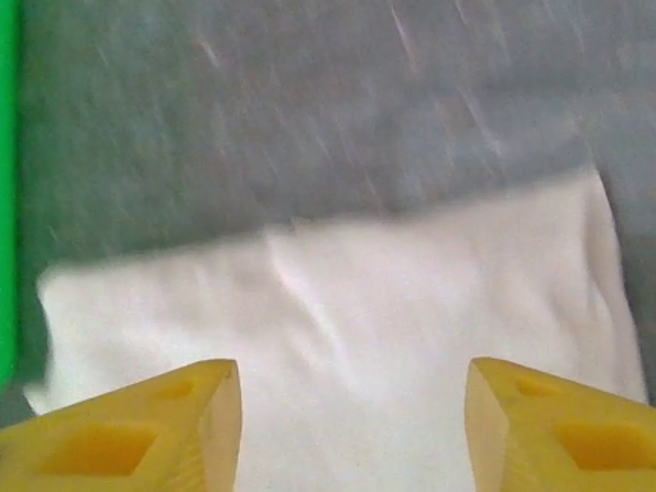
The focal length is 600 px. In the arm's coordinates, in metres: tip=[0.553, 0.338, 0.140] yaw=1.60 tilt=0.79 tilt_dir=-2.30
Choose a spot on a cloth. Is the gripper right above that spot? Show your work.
Cloth: at (353, 322)
Spot straight below the gripper: (550, 300)
Offset right in the picture ≈ -0.062 m
Offset up in the picture ≈ -0.012 m
Picture right, in the arm's axes = (cos(yaw), sin(yaw)) = (cos(1.60), sin(1.60)) = (-0.029, 1.000)
Picture up, in the arm's axes = (-sin(yaw), cos(yaw)) = (-1.000, -0.029)
Move = offset right · picture right + offset up · picture up = -0.062 · (-0.029, 1.000) + (-0.012) · (-1.000, -0.029) = (0.014, -0.062) m
Goal = tip + move = (0.553, 0.338) + (0.014, -0.062) = (0.567, 0.276) m
Length of the move = √(0.014² + (-0.062)²) = 0.064 m
Lined up (within 0.02 m)? 0.064 ≥ 0.02, so no
